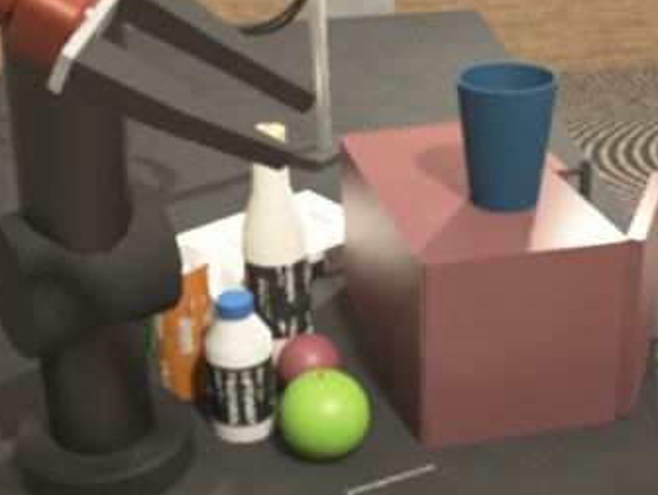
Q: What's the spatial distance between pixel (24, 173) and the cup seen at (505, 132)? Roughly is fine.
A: In the real scene, pixel (24, 173) and the cup seen at (505, 132) are separated by 38 centimetres, point to point.
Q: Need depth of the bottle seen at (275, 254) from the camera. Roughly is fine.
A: The photo places the bottle seen at (275, 254) at a depth of 98 centimetres.
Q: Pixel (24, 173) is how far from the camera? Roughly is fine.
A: From where the picture was taken, pixel (24, 173) is about 78 centimetres away.
